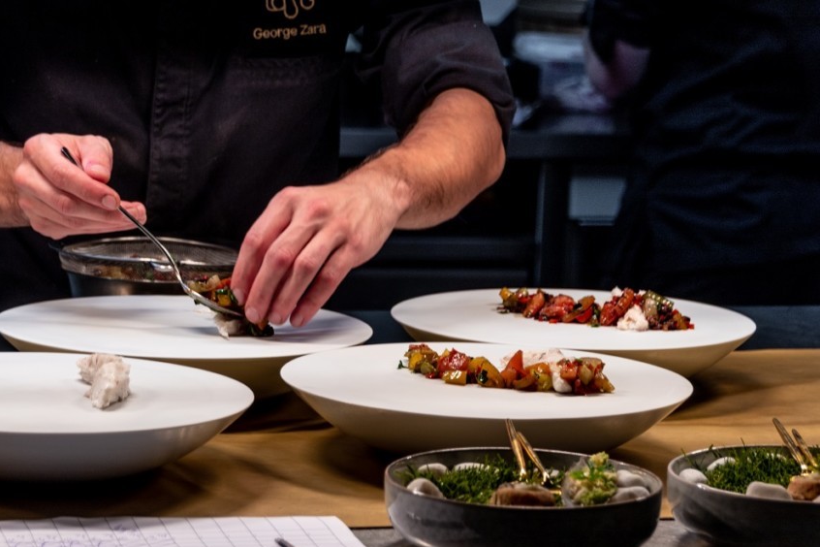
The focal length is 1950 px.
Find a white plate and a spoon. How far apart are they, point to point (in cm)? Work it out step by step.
White plate: at (476, 408), depth ≈ 132.1 cm
Spoon: at (167, 255), depth ≈ 172.1 cm
Difference in the image plane ≈ 26.9 cm
Depth difference = 172.1 - 132.1 = 40.0 cm
Distance = √(difference in the image plane² + depth difference²) = √(26.9² + 40.0²) = 48.2 cm
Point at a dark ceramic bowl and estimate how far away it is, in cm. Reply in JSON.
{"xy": [519, 521], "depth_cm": 108.6}
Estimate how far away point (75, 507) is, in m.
1.242
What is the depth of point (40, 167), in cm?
159.5
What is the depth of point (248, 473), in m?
1.332
